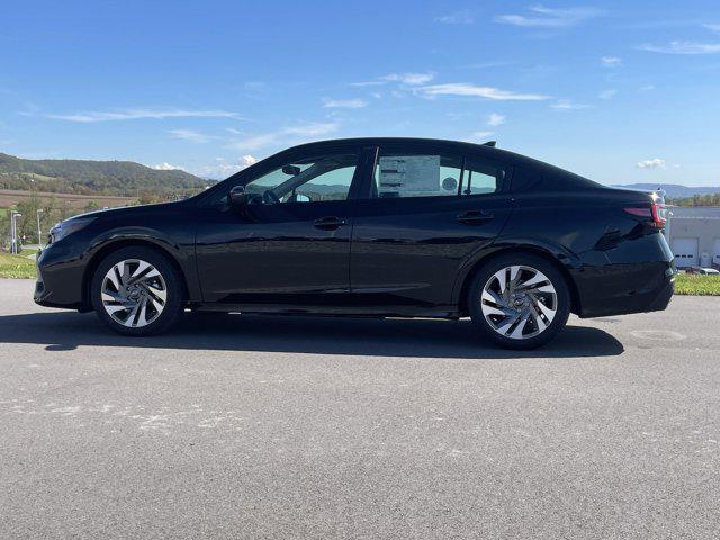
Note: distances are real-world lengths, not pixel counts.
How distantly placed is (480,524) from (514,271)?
3.21 metres

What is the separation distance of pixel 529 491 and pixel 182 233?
3.95 m

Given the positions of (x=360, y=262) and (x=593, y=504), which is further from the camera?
(x=360, y=262)

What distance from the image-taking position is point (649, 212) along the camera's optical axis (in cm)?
556

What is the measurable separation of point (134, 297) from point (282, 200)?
153cm

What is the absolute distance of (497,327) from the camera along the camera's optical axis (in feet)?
18.4

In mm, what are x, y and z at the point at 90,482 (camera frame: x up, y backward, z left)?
(-900, -2982, 1144)

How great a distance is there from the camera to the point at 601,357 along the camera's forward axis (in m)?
5.43

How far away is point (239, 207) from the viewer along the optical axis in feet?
19.3

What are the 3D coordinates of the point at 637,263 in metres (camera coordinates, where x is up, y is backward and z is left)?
(0.05, -5.50, -2.17)

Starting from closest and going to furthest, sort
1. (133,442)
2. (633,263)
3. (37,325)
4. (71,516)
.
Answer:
(71,516) < (133,442) < (633,263) < (37,325)

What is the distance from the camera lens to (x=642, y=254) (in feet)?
18.1

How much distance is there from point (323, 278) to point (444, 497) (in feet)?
10.3

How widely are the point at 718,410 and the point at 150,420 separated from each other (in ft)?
10.5

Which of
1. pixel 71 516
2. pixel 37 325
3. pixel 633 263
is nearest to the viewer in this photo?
pixel 71 516

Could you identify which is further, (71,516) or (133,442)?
(133,442)

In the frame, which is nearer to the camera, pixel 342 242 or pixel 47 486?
pixel 47 486

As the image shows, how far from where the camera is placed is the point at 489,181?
5.78 m

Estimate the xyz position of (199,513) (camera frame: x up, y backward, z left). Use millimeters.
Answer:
(-937, -2701, 616)

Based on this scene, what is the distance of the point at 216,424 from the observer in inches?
147

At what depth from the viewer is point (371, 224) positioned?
573 cm

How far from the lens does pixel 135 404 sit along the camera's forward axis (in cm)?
408

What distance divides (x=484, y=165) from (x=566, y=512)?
11.8 ft
